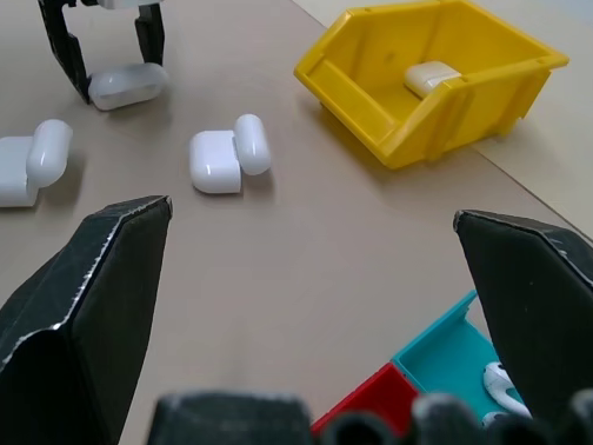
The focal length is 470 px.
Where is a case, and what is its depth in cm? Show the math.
Pixel: (127, 82)
Endpoints: (88, 95), (166, 74)
Span in pixels = √((166 - 88)² + (95 - 74)²) = 81 px
Physical span ≈ 5.5 cm
Depth = focal length · physical span / span in pixels = 470 · 5.5 / 81 = 31.9 cm
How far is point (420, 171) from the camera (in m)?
0.33
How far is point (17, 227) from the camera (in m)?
0.25
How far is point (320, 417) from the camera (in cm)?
19.3
